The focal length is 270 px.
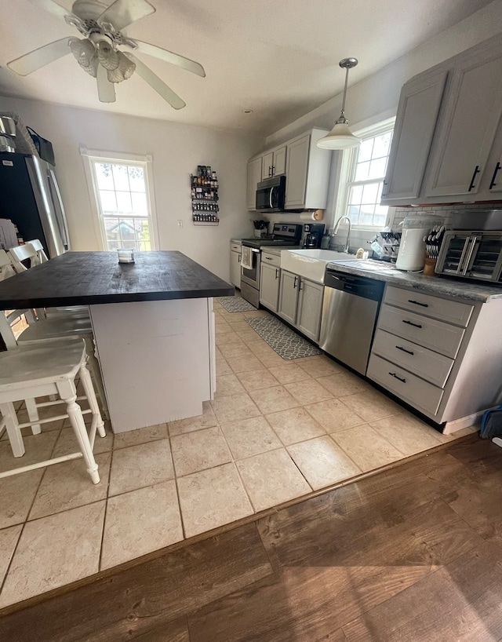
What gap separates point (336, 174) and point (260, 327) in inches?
79.9

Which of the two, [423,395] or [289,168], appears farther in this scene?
[289,168]

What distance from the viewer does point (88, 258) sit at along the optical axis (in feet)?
7.04

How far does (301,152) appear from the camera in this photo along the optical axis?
3.23 meters

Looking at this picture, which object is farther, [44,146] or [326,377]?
[44,146]

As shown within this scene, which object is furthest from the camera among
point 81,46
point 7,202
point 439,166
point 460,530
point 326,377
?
point 7,202

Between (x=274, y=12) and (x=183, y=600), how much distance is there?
326 cm

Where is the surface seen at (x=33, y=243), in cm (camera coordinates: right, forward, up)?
(-175, 214, 62)

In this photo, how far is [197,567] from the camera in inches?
40.8

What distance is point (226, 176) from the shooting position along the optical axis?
15.0ft

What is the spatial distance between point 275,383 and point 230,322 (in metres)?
1.42

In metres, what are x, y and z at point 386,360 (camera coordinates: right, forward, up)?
(1.03, 2.02, -0.30)

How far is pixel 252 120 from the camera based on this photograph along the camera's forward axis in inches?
153

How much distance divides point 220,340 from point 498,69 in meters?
2.78

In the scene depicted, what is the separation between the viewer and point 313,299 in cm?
275

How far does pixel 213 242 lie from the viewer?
4809mm

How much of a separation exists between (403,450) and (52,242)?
3985mm

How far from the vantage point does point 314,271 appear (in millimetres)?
2656

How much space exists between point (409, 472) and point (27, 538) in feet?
6.03

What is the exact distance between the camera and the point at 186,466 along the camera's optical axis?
145 centimetres

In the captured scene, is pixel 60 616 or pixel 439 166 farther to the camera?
pixel 439 166

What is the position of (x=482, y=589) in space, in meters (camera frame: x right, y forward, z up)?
(0.87, 1.00, -1.01)

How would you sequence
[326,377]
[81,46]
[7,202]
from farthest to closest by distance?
[7,202]
[326,377]
[81,46]
